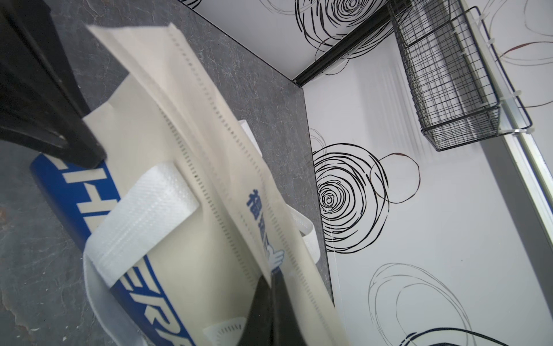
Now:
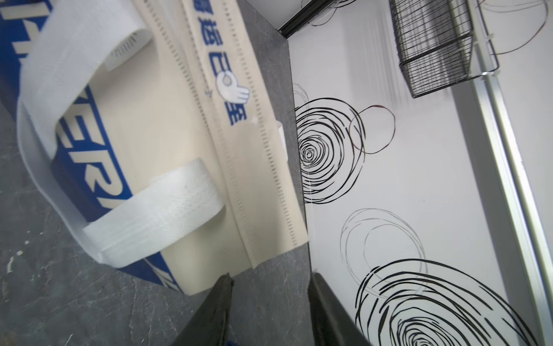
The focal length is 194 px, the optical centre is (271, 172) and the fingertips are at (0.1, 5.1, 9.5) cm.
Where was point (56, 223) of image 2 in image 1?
[91, 315]
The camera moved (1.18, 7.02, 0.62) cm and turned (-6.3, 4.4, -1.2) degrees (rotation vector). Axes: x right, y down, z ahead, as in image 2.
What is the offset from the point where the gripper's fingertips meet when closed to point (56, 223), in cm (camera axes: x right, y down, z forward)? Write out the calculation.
Same point in image 1: (91, 315)
Lens distortion: small, but non-square pixels can throw off triangulation
Depth by eye ~ 21.4 cm
Right of the camera ~ -23.8 cm
Down from the camera ~ 5.3 cm
From the fingertips = (right, down, depth) - fingertips = (-23.8, 5.3, 21.4) - (0.1, 5.1, 9.5) = (-23.9, 0.2, 11.9) cm
Between the fingers? no
